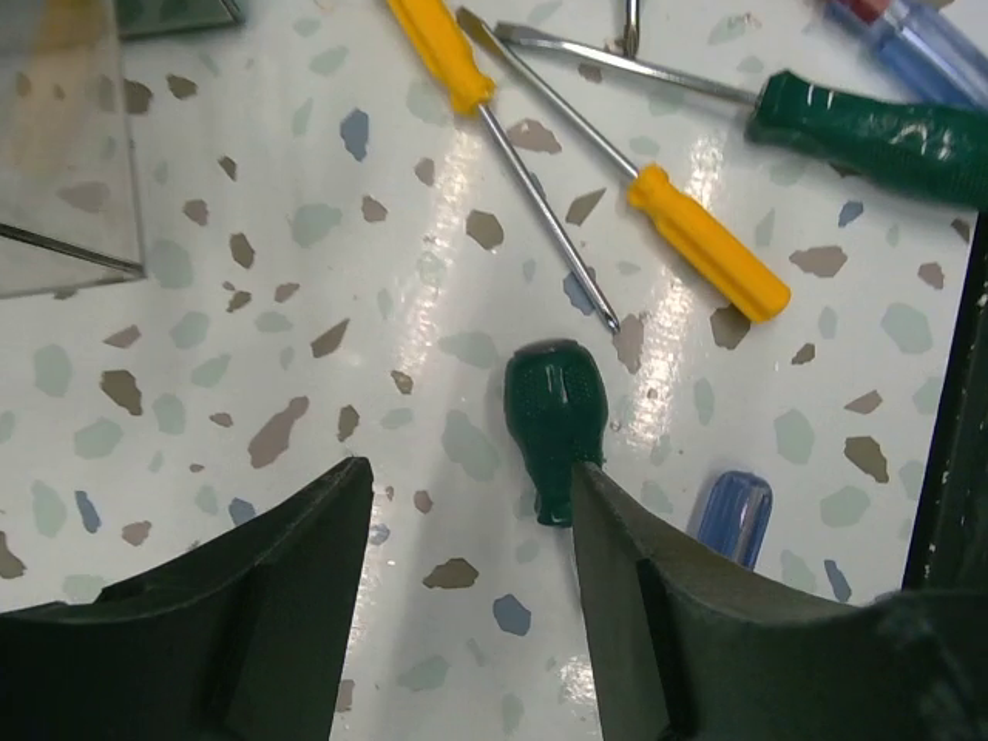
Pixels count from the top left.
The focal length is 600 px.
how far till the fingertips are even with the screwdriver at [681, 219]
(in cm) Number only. 9.6
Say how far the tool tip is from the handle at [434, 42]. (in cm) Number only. 15.6
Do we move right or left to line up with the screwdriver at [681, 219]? right
